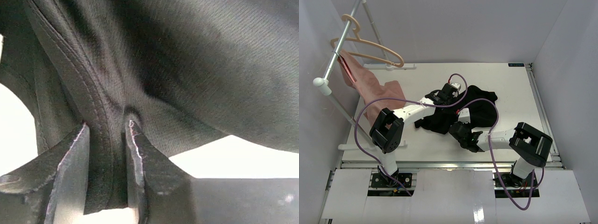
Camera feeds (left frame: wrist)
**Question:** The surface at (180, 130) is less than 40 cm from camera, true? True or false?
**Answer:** true

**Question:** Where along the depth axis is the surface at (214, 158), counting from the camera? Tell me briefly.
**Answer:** About 18.0 cm.

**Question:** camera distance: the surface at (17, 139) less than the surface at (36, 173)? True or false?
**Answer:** false

